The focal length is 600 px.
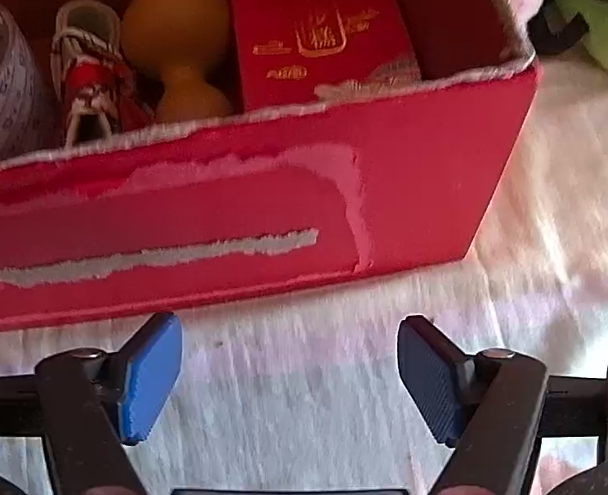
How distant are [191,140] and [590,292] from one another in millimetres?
200

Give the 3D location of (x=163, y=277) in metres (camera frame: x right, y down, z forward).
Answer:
(-0.054, 0.012, 0.233)

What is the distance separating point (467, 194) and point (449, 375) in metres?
0.125

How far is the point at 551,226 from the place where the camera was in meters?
0.276

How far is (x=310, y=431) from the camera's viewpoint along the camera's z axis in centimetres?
24.7

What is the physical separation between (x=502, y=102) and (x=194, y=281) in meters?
0.137

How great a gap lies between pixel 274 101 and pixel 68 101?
0.100 m

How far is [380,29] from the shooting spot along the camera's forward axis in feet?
0.893

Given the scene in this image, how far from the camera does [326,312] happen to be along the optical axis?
266 mm

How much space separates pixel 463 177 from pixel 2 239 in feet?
0.509

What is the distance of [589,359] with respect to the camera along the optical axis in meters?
0.248

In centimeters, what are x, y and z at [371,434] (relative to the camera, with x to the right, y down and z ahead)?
(2.8, 7.8, 24.4)

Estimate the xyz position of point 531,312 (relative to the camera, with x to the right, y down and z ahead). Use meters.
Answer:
(0.102, 0.031, 0.260)

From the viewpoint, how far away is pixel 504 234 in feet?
0.905

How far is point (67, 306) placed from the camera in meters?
0.247

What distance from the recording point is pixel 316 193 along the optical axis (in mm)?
191

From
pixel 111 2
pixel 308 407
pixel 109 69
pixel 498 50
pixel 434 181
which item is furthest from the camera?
pixel 111 2

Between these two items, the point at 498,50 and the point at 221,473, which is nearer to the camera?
the point at 498,50

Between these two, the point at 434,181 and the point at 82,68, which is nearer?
the point at 434,181

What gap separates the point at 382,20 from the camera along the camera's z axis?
27.4cm

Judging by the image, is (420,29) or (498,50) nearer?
(498,50)

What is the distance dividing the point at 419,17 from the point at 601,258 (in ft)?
0.467

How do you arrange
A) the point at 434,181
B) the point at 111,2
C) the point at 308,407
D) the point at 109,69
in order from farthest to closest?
the point at 111,2, the point at 109,69, the point at 308,407, the point at 434,181
